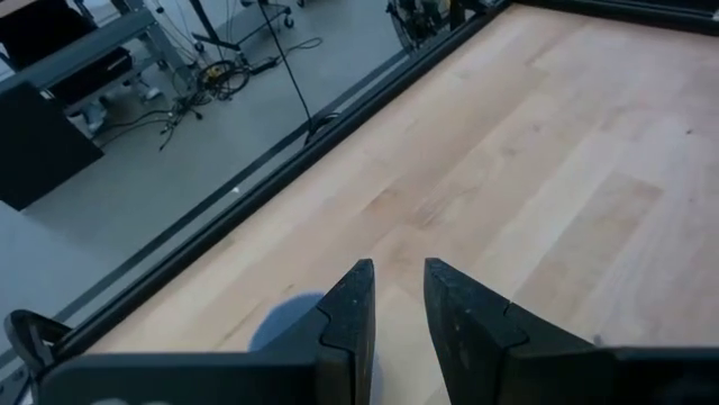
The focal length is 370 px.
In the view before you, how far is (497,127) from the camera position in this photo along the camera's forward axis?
0.470m

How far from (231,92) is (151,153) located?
0.665 m

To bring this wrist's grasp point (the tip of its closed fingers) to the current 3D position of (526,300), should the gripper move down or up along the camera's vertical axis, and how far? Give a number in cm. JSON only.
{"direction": "down", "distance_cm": 6.6}

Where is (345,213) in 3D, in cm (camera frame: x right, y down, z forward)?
(-2.0, 0.8, 43.7)

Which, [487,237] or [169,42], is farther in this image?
[169,42]

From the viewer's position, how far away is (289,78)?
96.68 inches

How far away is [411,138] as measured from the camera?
0.492 m

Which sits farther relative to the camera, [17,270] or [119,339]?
[17,270]

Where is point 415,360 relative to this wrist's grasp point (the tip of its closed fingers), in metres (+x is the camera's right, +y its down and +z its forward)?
(0.036, 0.115, 0.206)

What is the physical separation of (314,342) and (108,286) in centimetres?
204.4

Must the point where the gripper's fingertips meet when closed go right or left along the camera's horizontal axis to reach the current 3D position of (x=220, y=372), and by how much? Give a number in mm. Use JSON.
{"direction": "left", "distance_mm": 24}

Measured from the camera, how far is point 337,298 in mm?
78

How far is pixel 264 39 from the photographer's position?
2.887 m

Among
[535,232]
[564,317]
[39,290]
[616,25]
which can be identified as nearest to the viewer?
[564,317]

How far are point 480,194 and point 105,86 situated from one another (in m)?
2.836

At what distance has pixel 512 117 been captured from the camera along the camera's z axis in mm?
475

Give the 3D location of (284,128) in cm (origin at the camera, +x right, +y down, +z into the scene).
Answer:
(-45.1, -44.9, 211.6)

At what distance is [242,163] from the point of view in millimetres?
2011

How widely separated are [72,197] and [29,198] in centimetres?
29.0

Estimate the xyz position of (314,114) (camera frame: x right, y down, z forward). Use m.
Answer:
(-0.283, -0.537, 2.128)

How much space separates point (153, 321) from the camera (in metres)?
0.401

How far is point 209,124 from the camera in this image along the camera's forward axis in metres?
2.328

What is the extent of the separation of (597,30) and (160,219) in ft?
6.479

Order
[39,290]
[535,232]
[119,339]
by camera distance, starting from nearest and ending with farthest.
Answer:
[535,232], [119,339], [39,290]

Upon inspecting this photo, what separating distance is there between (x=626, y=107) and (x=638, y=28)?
0.182 m

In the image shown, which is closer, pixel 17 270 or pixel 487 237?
pixel 487 237

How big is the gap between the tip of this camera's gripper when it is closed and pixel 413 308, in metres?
0.251
